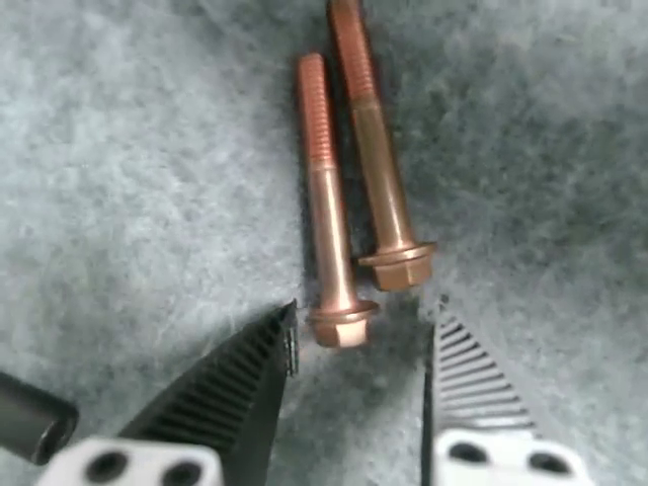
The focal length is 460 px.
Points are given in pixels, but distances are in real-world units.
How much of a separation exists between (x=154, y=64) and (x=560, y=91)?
102 mm

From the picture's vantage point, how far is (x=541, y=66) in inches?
4.36

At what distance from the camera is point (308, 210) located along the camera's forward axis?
0.12 meters

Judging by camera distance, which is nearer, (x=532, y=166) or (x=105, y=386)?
(x=532, y=166)

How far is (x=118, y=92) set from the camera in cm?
12.3

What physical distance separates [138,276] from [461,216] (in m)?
0.09

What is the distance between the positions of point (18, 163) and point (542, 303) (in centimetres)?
14.7

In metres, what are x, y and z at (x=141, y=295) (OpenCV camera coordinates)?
(-0.052, 0.015, 0.131)

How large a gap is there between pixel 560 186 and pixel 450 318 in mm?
42

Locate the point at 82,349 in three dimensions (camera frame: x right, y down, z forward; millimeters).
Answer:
(-72, 32, 136)

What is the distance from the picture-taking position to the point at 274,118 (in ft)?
0.38

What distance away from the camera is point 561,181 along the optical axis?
0.11 meters

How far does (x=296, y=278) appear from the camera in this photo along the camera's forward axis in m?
0.12

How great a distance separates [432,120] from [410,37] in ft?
0.07

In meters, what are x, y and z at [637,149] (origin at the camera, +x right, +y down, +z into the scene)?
(0.075, -0.022, 0.109)

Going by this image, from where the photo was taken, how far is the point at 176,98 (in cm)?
12.1

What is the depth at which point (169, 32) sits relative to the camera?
118mm

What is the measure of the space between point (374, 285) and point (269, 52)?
66 mm

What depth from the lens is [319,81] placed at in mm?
113
